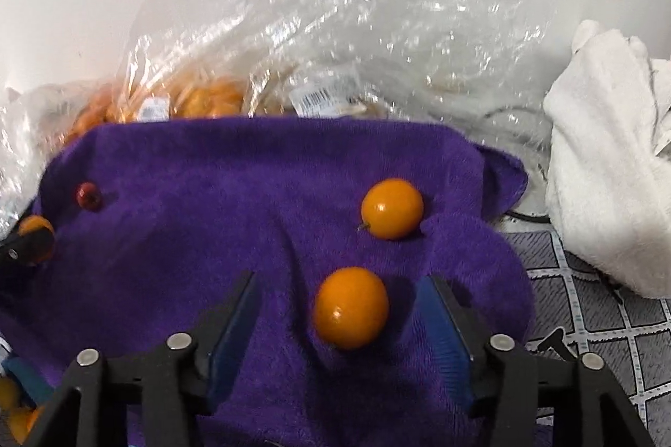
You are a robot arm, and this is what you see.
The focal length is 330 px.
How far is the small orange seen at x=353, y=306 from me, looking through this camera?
0.121 m
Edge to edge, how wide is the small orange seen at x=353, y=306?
0.030 m
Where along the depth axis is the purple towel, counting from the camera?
0.214 m
